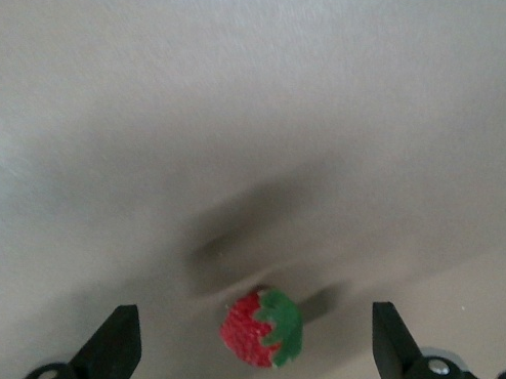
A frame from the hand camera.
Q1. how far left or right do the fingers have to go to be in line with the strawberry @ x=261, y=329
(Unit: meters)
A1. Right by 0.002 meters

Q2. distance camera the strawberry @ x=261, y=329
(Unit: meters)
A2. Approximately 0.165 meters

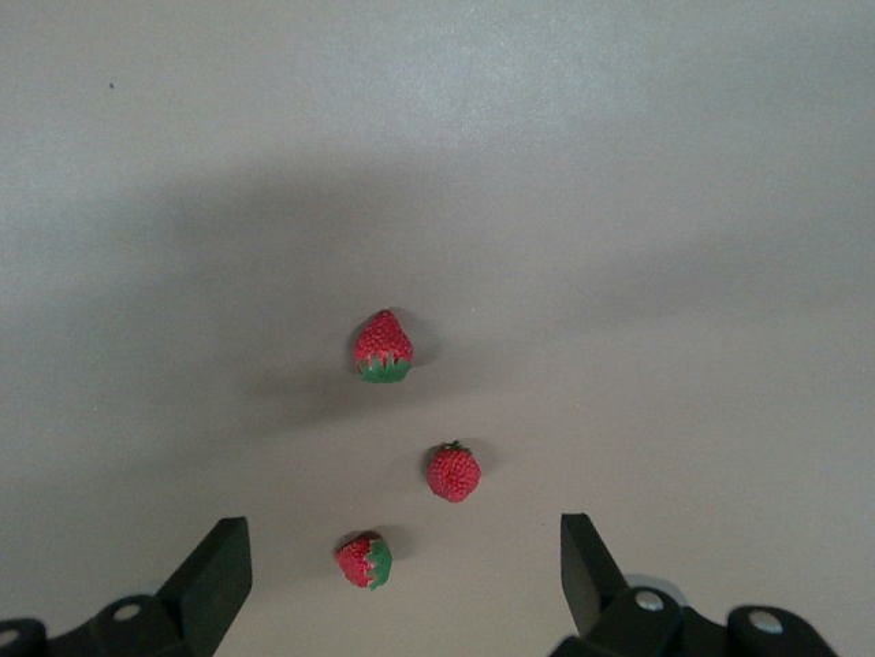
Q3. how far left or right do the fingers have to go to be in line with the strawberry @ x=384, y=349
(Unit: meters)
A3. Left by 0.019 meters

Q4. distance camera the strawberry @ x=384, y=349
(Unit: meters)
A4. Approximately 0.293 meters

